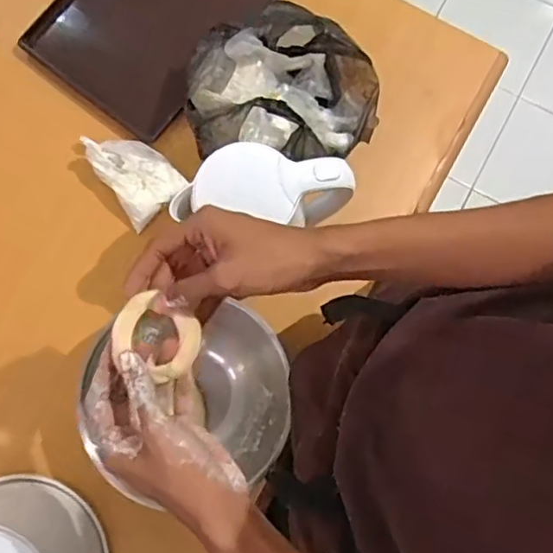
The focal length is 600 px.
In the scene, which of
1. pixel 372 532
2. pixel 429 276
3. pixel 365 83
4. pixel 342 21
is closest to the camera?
pixel 372 532

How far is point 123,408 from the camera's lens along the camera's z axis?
0.463 metres

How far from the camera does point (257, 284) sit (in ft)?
1.417

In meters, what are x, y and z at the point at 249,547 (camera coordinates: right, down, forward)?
(-0.018, 0.176, 0.400)

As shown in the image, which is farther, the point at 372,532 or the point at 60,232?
the point at 60,232

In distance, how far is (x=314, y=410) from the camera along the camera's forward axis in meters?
0.549

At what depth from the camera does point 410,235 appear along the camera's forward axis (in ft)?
1.430

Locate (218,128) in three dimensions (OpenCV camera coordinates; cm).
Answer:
(-7.0, -17.7, 71.1)

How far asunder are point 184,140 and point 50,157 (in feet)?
0.612

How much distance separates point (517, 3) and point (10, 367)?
5.364 feet

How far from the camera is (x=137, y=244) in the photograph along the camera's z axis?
792mm

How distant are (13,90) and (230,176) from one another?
403mm

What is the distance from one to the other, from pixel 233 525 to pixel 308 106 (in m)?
0.551

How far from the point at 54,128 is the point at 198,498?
1.912ft

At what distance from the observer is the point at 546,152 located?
163.8 cm

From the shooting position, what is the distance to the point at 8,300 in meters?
0.788

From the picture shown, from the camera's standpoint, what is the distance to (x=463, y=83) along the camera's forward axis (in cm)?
85.3

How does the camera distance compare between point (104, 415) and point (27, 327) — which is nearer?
point (104, 415)

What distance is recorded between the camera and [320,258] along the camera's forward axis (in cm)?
43.2

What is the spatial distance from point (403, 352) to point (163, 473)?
7.22 inches

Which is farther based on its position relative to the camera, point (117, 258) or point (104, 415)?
point (117, 258)

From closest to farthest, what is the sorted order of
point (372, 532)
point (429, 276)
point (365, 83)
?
point (372, 532)
point (429, 276)
point (365, 83)

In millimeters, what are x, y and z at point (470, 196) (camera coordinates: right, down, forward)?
(510, -212, 1621)
